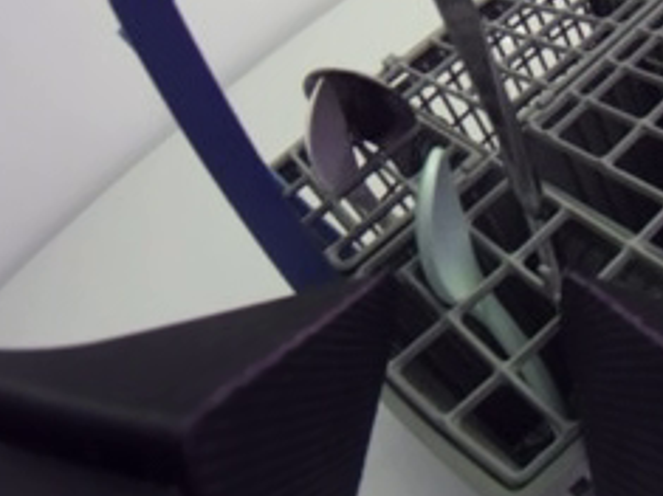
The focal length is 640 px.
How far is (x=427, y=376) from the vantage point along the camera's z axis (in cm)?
12.9

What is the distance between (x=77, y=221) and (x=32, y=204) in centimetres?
6.0

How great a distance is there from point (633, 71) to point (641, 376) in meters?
0.103

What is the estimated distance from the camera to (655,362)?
65 millimetres

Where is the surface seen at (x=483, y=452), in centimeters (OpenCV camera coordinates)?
(2.5, 3.7, 10.8)

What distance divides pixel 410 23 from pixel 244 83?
0.614 feet

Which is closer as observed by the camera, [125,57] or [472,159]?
[472,159]

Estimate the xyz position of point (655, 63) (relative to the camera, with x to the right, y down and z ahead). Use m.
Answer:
(0.083, -0.046, 0.144)

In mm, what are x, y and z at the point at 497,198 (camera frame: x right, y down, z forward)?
(39, -11, 148)

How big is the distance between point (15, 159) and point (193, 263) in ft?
0.959

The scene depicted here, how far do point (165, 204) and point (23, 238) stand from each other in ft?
0.737

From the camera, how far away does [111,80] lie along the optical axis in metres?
0.599

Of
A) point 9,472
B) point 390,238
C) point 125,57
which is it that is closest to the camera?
point 9,472

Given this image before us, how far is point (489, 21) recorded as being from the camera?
207 millimetres

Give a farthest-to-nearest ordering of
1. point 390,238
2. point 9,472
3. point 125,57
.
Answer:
1. point 125,57
2. point 390,238
3. point 9,472

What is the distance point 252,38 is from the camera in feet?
2.068

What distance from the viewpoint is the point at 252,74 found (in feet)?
1.996

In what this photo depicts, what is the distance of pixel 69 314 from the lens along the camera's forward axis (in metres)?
0.505

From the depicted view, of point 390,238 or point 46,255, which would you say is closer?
point 390,238

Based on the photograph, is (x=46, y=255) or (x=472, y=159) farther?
(x=46, y=255)

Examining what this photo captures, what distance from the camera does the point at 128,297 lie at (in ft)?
1.530

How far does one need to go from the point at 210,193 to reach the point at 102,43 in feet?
0.706

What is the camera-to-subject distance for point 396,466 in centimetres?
25.6
